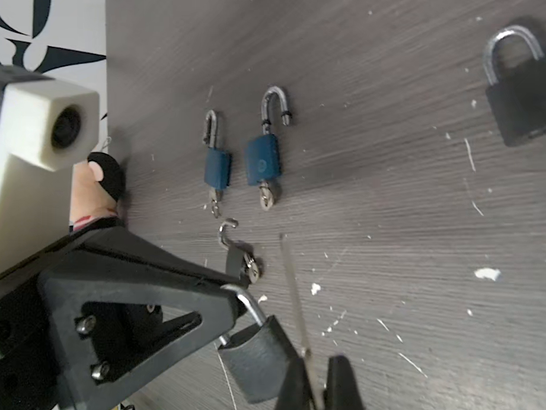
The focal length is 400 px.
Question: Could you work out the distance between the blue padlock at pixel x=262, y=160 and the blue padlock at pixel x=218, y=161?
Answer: about 80 millimetres

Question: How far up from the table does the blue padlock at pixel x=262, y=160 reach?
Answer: about 15 millimetres

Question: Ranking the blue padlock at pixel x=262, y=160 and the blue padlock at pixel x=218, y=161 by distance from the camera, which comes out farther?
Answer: the blue padlock at pixel x=218, y=161

